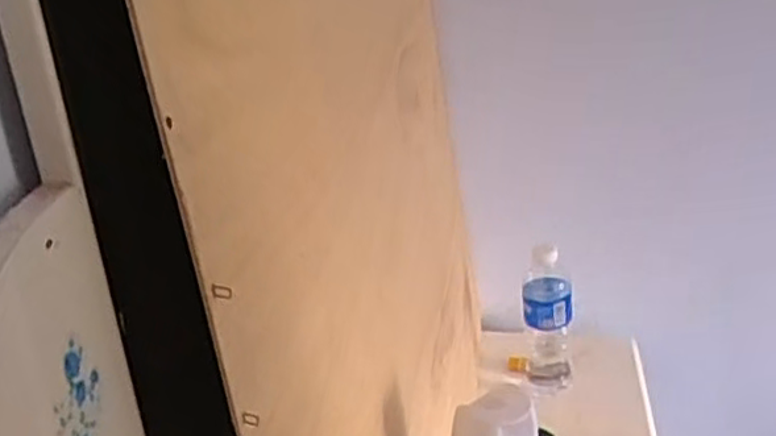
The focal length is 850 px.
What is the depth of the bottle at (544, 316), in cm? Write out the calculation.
Opposite edges: (543, 244), (552, 388)
Real span: about 19.9 cm
Span in the image = sqrt((552 - 543)^2 + (388 - 244)^2) = 144 px
Depth = focal length * real span / span in the image = 850 * 19.9 / 144 = 117.5 cm
